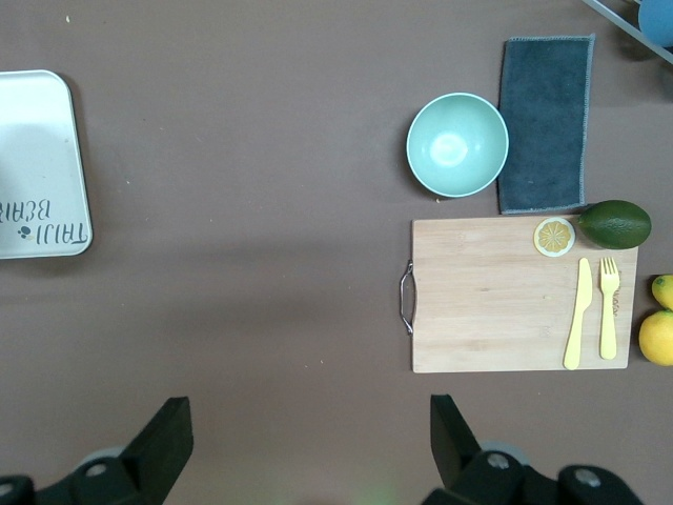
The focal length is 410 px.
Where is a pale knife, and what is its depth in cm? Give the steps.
Position in the image: (585, 284)
Edge pixels: (571, 369), (588, 262)
Apparent size = √((588 - 571)² + (369 - 262)²) = 108 px
True size ≈ 16.6 cm
Depth = focal length × true size / apparent size = 410 × 16.6 / 108 = 63.0 cm
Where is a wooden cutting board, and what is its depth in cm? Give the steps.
Position in the image: (494, 300)
Edge pixels: (415, 294), (633, 294)
Apparent size = 633 - 415 = 218 px
True size ≈ 32.4 cm
Depth = focal length × true size / apparent size = 410 × 32.4 / 218 = 60.9 cm
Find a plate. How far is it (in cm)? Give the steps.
Position in the image: (45, 221)
Edge pixels: (46, 71), (46, 256)
Apparent size = 256 - 71 = 185 px
True size ≈ 27.1 cm
Depth = focal length × true size / apparent size = 410 × 27.1 / 185 = 60.1 cm
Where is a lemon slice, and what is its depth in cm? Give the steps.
Position in the image: (554, 234)
Edge pixels: (534, 236), (574, 236)
Apparent size = 574 - 534 = 40 px
True size ≈ 5.7 cm
Depth = focal length × true size / apparent size = 410 × 5.7 / 40 = 58.4 cm
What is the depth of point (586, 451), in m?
0.652
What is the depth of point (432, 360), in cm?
62.6
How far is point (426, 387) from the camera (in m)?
0.643
